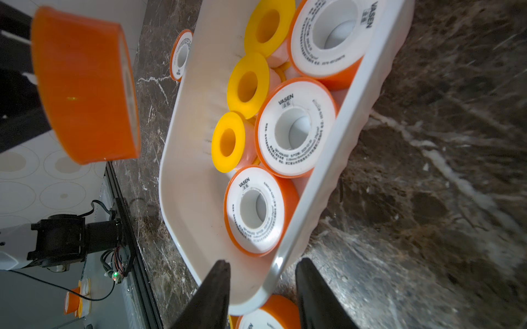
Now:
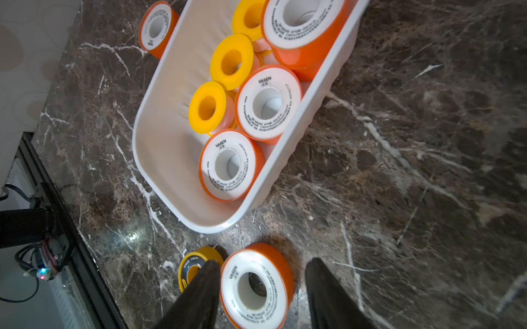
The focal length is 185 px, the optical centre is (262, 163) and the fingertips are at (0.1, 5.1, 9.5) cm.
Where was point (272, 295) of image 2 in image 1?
out of view
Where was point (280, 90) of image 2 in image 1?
[307, 109]
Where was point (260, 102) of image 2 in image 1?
[285, 125]
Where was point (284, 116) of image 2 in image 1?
[315, 143]
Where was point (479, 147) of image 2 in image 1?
out of view
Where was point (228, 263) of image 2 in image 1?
[243, 319]
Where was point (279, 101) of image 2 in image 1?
[308, 122]
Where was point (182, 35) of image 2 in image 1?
[195, 71]
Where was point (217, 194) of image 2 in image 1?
[245, 245]
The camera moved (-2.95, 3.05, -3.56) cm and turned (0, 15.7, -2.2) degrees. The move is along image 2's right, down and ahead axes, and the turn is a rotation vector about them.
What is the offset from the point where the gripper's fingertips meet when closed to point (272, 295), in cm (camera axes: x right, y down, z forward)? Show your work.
Match in image 1: out of view, so can't triangulate
Estimated depth ~ 16.5 cm
Right of the camera ~ 0.9 cm
Down from the camera ~ 11.0 cm
From the fingertips = (right, down, depth) - fingertips = (0.9, 11.0, 16.5) - (0.1, 5.1, 9.5) = (0.8, 5.9, 7.0) cm
Is that point where the fingertips would close? no
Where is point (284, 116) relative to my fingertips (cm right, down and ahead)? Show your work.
Match in image 1: (315, 143)
Lens distortion: small
With the camera's turn undone = (315, 143) rotated by (0, -15.7, 2.2) degrees = (264, 145)
Disparity in y = 145 - 116 = 29 px
Pixels from centre = 145 - 163 = -18 px
Depth = (focal length * move down - pixels from centre * move ahead) / disparity = (185 * 3.05 - (-18) * (-3.56)) / 29 = (564.25 - 64.08) / 29 = 500.17 / 29 = 17.2 cm
Right of the camera ~ 2.0 cm
Down from the camera ~ -4.1 cm
From the fingertips = (right, down, depth) - fingertips = (2.0, -4.1, 17.2) - (0.1, 5.1, 9.5) = (1.9, -9.2, 7.7) cm
Is that point where the fingertips would close? no
